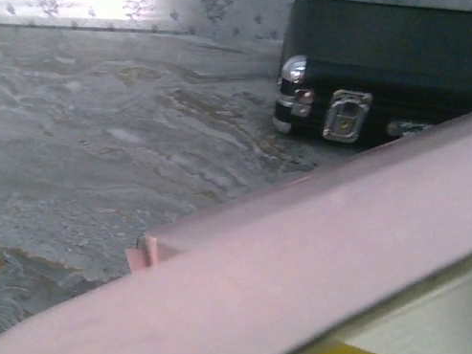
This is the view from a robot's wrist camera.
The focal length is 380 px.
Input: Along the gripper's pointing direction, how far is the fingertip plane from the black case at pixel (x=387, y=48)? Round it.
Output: 26 centimetres.
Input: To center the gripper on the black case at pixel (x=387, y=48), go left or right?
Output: Right.
